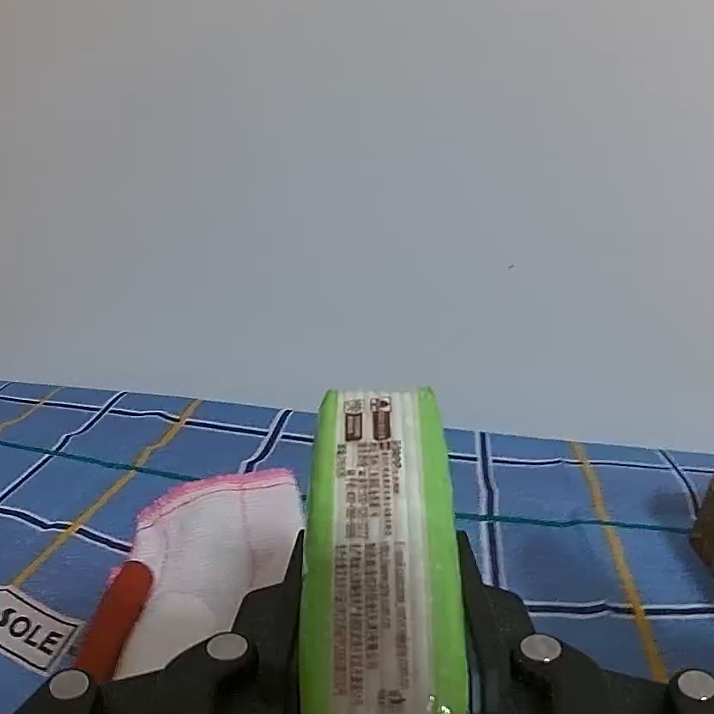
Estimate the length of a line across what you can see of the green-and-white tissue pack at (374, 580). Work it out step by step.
Real size ≈ 2.5 cm
Endpoints: (303, 584), (459, 576)
Size in the image = √((459 - 303)² + (584 - 576)²) = 156 px
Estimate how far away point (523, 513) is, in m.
0.32
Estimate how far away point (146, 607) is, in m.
0.18
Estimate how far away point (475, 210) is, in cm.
36.5
